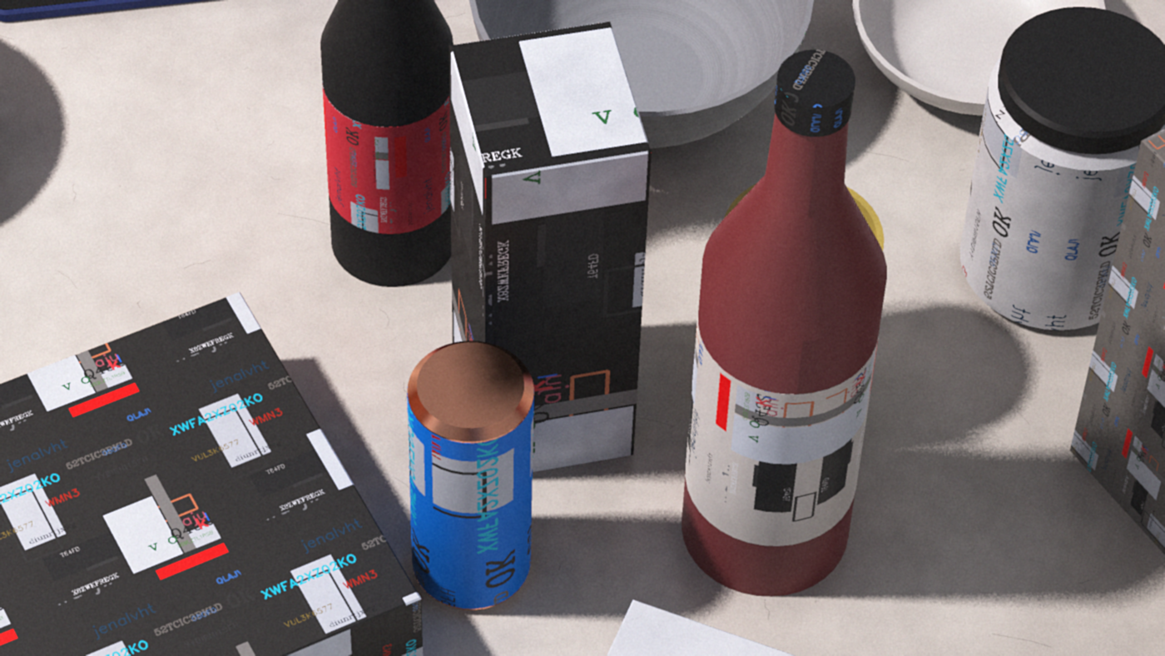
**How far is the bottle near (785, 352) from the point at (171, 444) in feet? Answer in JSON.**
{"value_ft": 1.0}

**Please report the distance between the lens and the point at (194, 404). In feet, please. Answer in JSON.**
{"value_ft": 4.9}

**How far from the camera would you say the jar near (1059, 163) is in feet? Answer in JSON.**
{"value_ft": 5.0}

